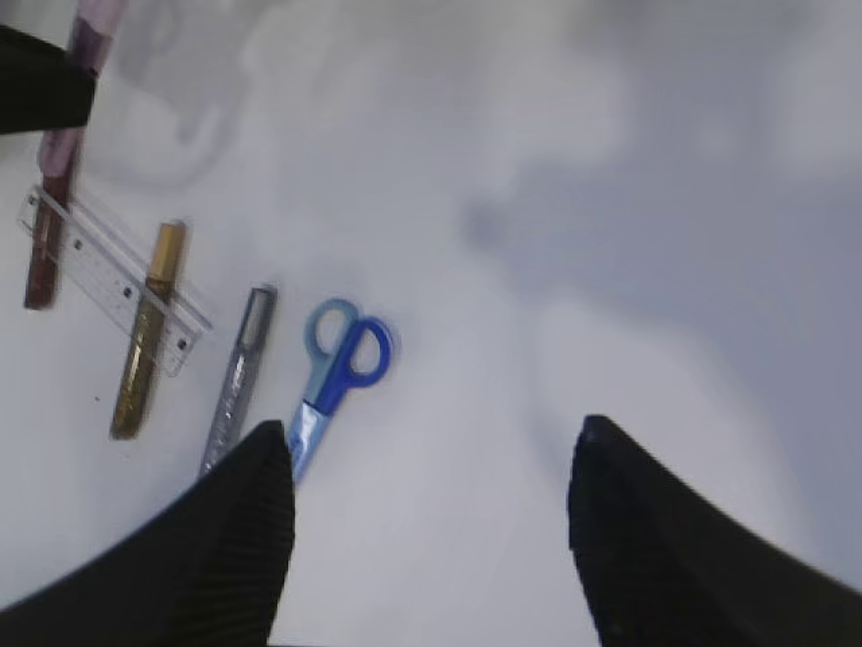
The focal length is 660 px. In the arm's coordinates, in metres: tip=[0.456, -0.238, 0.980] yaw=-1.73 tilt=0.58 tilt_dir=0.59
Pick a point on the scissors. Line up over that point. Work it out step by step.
Scissors: pixel (333, 378)
Spot straight below the gripper: (593, 349)
Error right in the picture: about -0.132 m
Error up in the picture: about -0.018 m
Picture right, in the arm's axes = (cos(yaw), sin(yaw)) = (cos(-1.73), sin(-1.73)) = (-0.159, -0.987)
Picture up, in the arm's axes = (-sin(yaw), cos(yaw)) = (0.987, -0.159)
Move = error right * picture right + error up * picture up = -0.132 * (-0.159, -0.987) + (-0.018) * (0.987, -0.159) = (0.003, 0.133) m
New position = tip + move = (0.456, -0.238) + (0.003, 0.133) = (0.459, -0.105) m
Length of the move = sqrt(0.003^2 + 0.133^2) = 0.133 m
Lined up before moving (within 0.02 m)? 0.133 >= 0.02, so no
